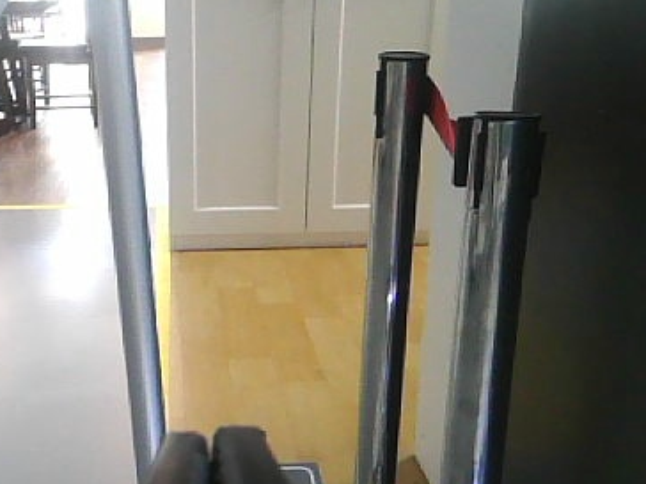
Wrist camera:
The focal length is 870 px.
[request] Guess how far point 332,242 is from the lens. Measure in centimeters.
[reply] 262.4 cm or so.
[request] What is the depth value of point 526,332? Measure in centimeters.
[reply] It's 106.9 cm away.
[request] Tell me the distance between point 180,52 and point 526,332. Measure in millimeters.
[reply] roughly 1627 mm
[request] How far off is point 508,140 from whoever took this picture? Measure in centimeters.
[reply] 81.9 cm, roughly.
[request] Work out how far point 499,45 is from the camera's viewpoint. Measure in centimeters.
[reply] Somewhere near 133.0 cm.
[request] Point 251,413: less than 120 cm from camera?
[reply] No.
